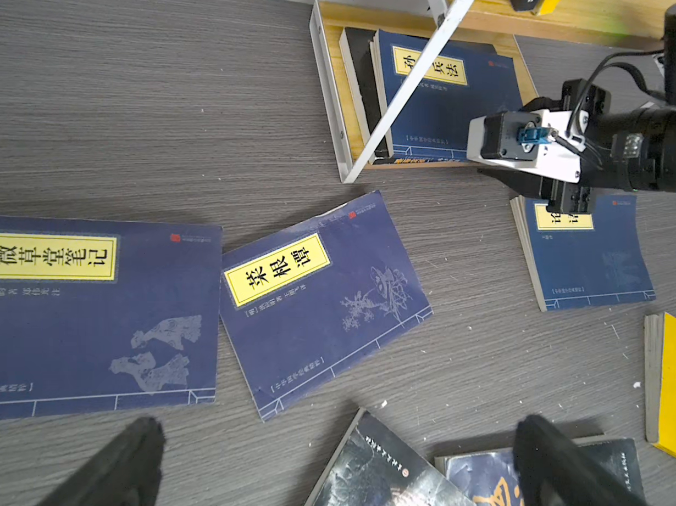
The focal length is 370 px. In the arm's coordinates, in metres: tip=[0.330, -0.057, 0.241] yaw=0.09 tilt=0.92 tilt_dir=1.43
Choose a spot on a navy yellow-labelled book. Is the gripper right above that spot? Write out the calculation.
Navy yellow-labelled book: at (321, 292)
Where the gripper would land: (252, 419)
Gap right in the image ≈ 0.053 m
Gap up in the image ≈ 0.097 m
Image right, in the arm's axes = (cos(yaw), sin(yaw)) = (cos(0.09), sin(0.09)) = (0.996, 0.090)
Image up, in the arm's axes = (-sin(yaw), cos(yaw)) = (-0.090, 0.996)
Move = gap right · image right + gap up · image up = 0.053 · (0.996, 0.090) + 0.097 · (-0.090, 0.996) = (0.044, 0.101) m
New position = tip + move = (0.330, -0.057) + (0.044, 0.101) = (0.374, 0.044) m
Distance to move = √(0.044² + 0.101²) = 0.110 m
Lined up (within 0.02 m)? 0.110 ≥ 0.02, so no
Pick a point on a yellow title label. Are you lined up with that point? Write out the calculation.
Yellow title label: at (281, 267)
Where the gripper would land: (252, 419)
Gap right in the image ≈ 0.014 m
Gap up in the image ≈ 0.115 m
Image right, in the arm's axes = (cos(yaw), sin(yaw)) = (cos(0.09), sin(0.09)) = (0.996, 0.090)
Image up, in the arm's axes = (-sin(yaw), cos(yaw)) = (-0.090, 0.996)
Move = gap right · image right + gap up · image up = 0.014 · (0.996, 0.090) + 0.115 · (-0.090, 0.996) = (0.004, 0.116) m
New position = tip + move = (0.330, -0.057) + (0.004, 0.116) = (0.334, 0.059) m
Distance to move = √(0.004² + 0.116²) = 0.116 m
Lined up (within 0.02 m)? 0.116 ≥ 0.02, so no
